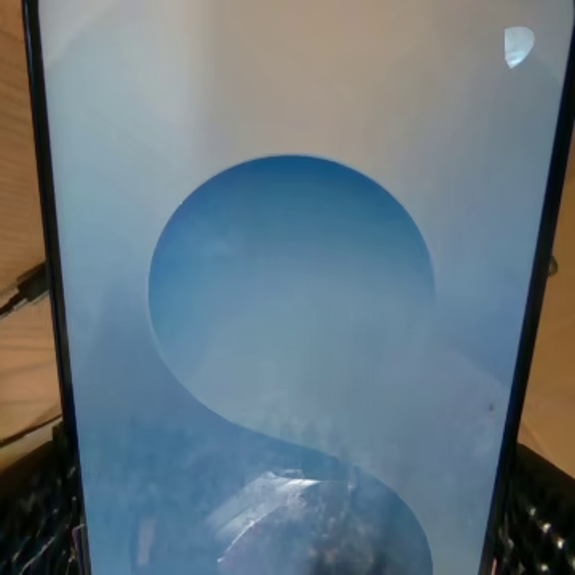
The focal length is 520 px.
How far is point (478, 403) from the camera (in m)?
0.081
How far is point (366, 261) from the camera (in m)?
0.073
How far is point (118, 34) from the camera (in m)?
0.064
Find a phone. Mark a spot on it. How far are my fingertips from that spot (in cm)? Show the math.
Where the fingertips would meet: at (283, 471), depth ≈ 9.5 cm
Phone: at (304, 149), depth ≈ 6.9 cm
Forward = object depth - fingertip depth = 6.9 - 9.5 = -2.6 cm
Right of the fingertips ≈ 0.3 cm
Down from the fingertips ≈ -5.2 cm
Straight-line distance = √(forward² + right² + down²) = √((-2.6)² + 0.3² + (-5.2)²) = 5.8 cm
